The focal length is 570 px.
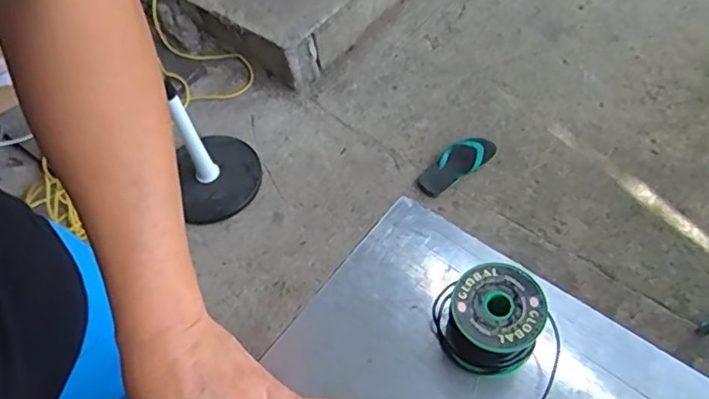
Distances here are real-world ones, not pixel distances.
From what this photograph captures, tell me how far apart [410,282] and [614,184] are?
1.105m

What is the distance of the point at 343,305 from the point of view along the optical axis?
1.654ft

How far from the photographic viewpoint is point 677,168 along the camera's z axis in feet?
4.802

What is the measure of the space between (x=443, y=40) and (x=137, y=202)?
153.4 centimetres

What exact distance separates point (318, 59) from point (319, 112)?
0.169 metres

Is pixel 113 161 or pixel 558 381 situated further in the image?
pixel 558 381

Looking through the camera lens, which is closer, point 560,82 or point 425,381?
point 425,381

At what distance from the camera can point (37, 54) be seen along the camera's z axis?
12.72 inches

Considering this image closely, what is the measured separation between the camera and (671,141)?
148.3 cm

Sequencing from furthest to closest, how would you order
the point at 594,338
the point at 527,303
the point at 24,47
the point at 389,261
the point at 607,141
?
the point at 607,141, the point at 389,261, the point at 594,338, the point at 527,303, the point at 24,47

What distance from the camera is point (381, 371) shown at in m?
0.470

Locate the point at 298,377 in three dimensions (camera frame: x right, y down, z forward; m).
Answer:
(-0.045, 0.144, 0.464)

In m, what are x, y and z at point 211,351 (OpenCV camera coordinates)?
(-0.102, 0.108, 0.409)

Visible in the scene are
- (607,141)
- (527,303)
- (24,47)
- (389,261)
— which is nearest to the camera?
(24,47)

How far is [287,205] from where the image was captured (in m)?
1.466

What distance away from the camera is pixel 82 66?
12.75 inches

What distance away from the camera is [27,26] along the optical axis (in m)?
0.316

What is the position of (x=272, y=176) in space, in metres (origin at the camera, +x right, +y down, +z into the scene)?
(-0.215, -0.059, 1.510)

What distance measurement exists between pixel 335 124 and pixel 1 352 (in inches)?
48.48

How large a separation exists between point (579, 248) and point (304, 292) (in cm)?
65.8

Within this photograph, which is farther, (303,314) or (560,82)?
(560,82)

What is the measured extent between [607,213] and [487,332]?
1099 millimetres

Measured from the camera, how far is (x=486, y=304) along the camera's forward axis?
1.406ft
